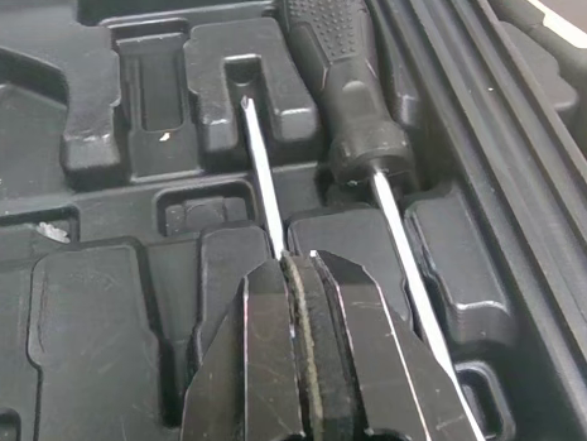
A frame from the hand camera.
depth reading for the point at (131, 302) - 101 mm
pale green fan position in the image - No pale green fan in this image
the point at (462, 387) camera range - 107 mm
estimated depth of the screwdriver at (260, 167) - 125 mm
